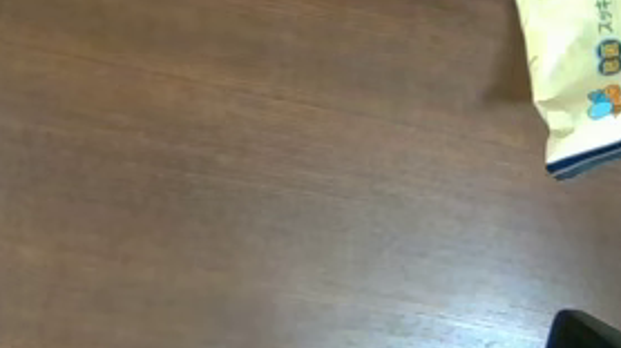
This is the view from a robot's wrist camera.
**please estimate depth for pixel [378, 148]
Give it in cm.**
Approximately 40.0 cm

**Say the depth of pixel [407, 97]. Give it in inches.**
Approximately 15.6 in

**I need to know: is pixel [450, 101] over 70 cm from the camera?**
Nope

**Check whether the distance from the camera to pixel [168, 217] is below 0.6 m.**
Yep

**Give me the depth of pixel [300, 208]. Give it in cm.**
Approximately 39.8 cm

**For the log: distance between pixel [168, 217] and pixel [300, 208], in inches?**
Approximately 2.8 in

